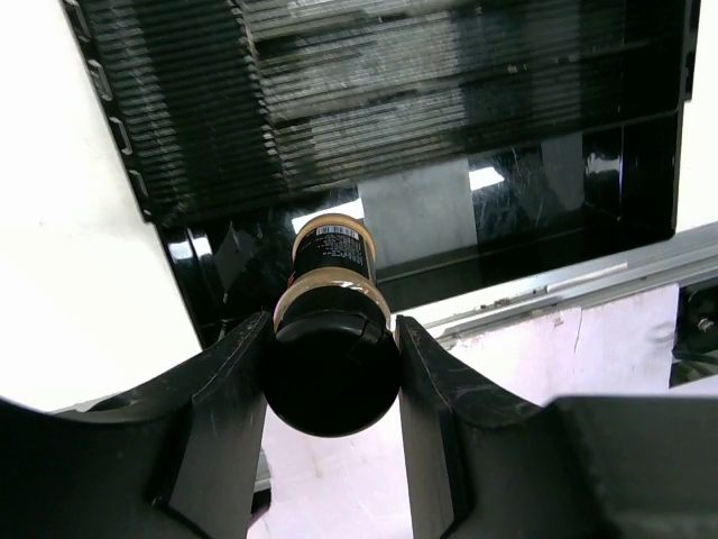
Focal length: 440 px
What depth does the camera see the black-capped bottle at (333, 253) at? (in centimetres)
Roughly 17.6 centimetres.
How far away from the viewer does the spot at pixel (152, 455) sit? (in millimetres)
Roughly 59 millimetres.
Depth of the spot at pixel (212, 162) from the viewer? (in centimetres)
Roughly 25.3 centimetres.
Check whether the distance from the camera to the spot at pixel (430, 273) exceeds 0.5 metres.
No.
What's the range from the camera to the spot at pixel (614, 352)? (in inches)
Roughly 15.2 inches.
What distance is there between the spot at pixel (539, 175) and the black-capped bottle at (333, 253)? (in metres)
Roughly 0.210 metres.
